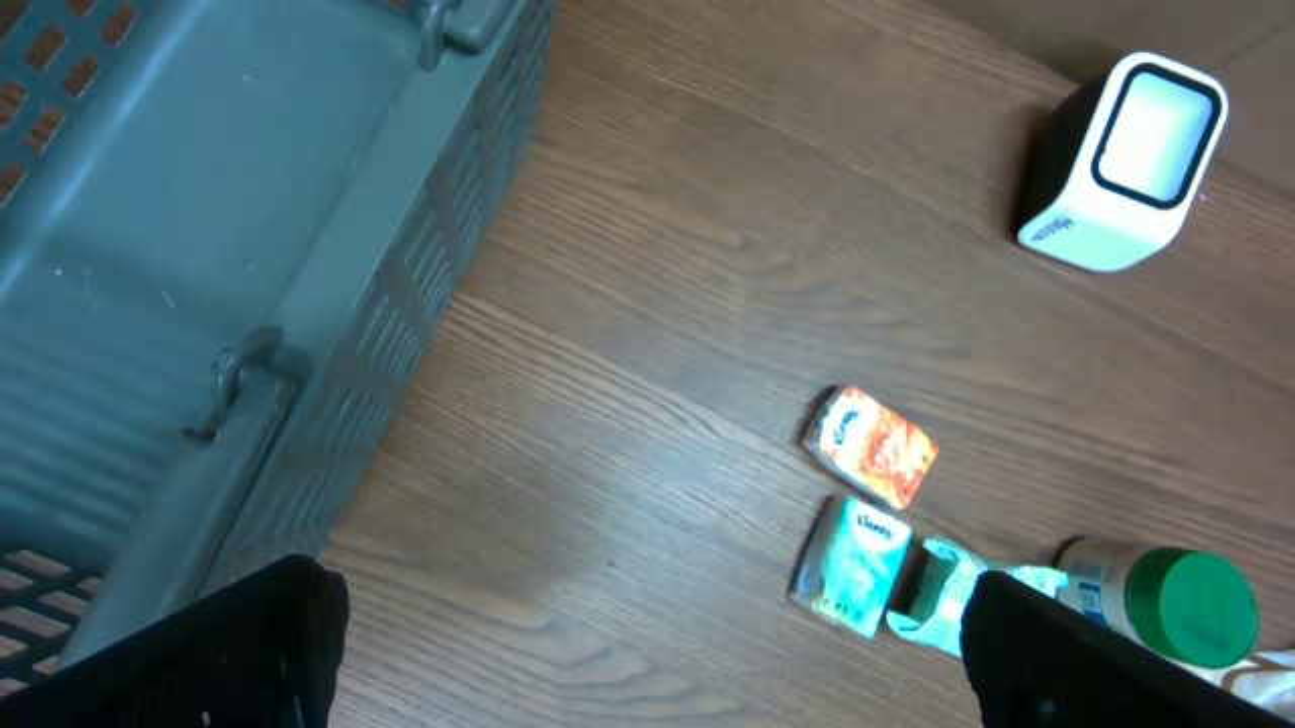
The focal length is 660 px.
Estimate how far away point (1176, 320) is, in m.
0.51
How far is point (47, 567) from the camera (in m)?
0.34
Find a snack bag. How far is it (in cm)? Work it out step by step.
Position in the image: (871, 445)
Opposite edges: (820, 413), (921, 480)
Span in the image = sqrt((921 - 820)^2 + (480 - 413)^2) = 121 px
Physical span ≈ 7.7 cm
Depth = focal length * physical span / span in the image = 660 * 7.7 / 121 = 42.0 cm
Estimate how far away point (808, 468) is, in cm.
44.3
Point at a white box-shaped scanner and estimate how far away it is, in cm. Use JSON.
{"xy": [1130, 134], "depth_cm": 43.4}
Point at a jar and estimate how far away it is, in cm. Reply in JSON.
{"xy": [1170, 595], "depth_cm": 37.6}
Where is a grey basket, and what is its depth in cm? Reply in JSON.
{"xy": [264, 148], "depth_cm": 39.6}
